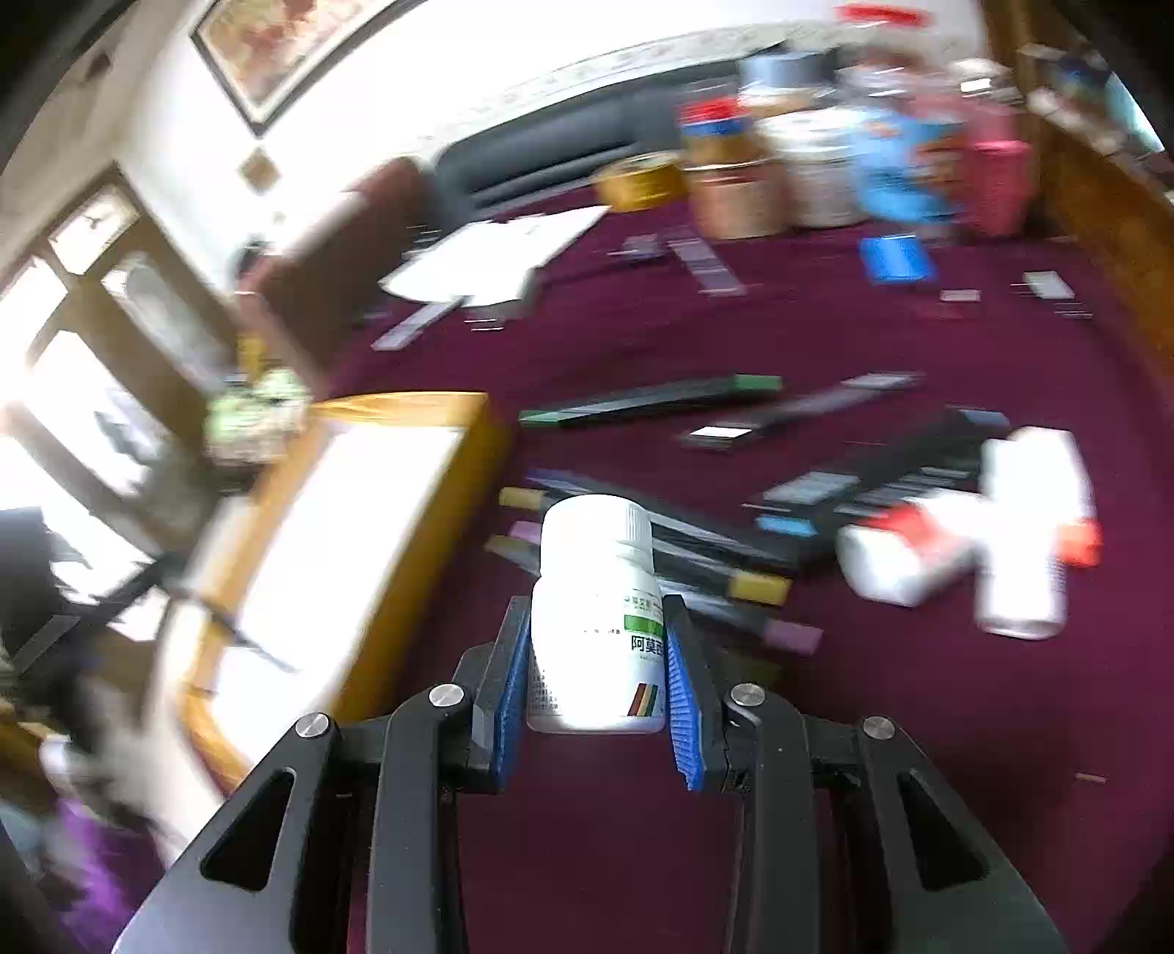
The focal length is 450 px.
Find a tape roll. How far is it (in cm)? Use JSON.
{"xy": [650, 180], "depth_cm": 43.3}
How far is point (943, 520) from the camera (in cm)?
13.7
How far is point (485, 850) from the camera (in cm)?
15.6
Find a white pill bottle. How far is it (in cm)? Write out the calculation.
Location: (596, 614)
Edge pixels: (531, 613), (662, 613)
Apparent span = 662 - 531 = 131 px
Actual span ≈ 3.0 cm
Depth = focal length · actual span / apparent span = 450 · 3.0 / 131 = 10.3 cm
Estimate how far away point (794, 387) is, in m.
0.24
